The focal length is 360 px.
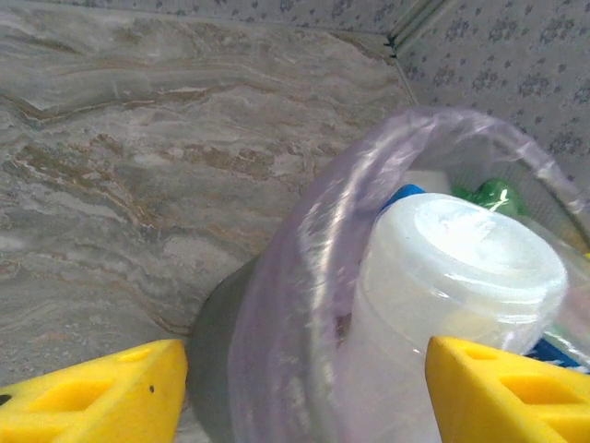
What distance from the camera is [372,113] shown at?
0.634 meters

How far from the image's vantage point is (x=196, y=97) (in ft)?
1.514

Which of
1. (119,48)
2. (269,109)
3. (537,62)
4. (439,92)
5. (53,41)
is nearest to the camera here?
(53,41)

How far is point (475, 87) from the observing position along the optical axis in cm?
70.3

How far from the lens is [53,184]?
34.6 centimetres

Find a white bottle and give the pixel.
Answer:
(451, 276)

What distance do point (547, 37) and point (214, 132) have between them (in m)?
0.570

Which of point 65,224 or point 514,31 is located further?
point 514,31

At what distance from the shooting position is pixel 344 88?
61.8 cm

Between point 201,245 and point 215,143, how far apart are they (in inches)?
5.33

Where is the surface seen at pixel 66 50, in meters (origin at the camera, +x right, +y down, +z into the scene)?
(-0.258, -0.190, 0.396)

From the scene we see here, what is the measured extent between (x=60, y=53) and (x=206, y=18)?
0.685ft

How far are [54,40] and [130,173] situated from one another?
173 millimetres

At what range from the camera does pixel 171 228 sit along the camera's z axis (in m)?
0.390

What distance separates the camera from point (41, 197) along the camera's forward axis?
0.338 m

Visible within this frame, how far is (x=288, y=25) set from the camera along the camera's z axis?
0.602 m

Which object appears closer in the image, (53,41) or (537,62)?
(53,41)

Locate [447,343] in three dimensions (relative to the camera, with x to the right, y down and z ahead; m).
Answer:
(0.034, 0.028, 0.082)
